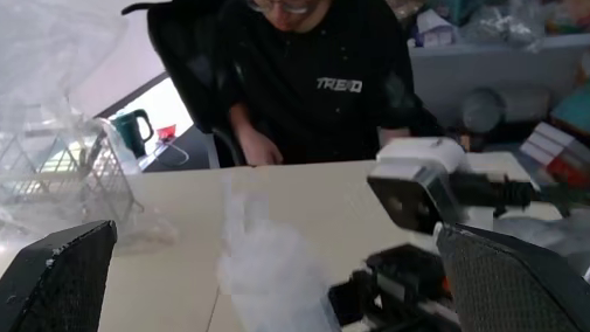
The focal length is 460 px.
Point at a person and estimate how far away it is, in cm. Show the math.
Location: (313, 36)
Edge pixels: (213, 77), (390, 8)
Apparent size = √((390 - 213)² + (77 - 8)²) = 190 px
Physical size ≈ 39.4 cm
Depth = focal length · physical size / apparent size = 460 · 39.4 / 190 = 95.4 cm
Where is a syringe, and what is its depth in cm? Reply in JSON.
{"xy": [291, 330], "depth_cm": 20.9}
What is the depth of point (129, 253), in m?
0.589
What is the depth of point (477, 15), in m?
1.342
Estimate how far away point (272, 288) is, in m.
0.208
